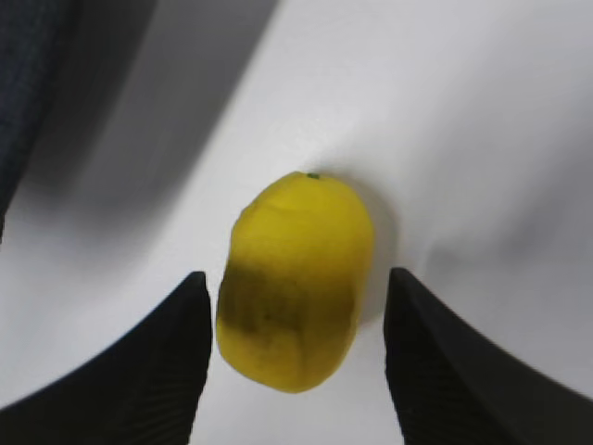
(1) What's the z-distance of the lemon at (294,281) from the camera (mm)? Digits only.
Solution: 112
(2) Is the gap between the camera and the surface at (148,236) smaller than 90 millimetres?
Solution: no
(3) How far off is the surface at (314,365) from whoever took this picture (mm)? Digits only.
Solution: 113
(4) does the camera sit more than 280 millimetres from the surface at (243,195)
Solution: no
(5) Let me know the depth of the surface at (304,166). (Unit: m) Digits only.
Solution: 0.161
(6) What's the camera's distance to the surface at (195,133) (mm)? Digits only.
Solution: 174
